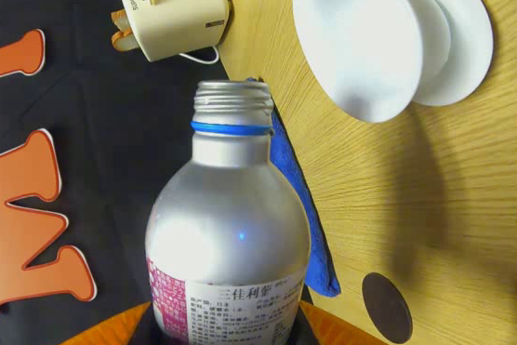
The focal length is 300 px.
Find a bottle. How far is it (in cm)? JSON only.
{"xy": [228, 222], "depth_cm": 8.7}
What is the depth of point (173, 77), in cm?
56.1
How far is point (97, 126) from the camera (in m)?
0.525
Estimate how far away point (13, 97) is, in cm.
52.1
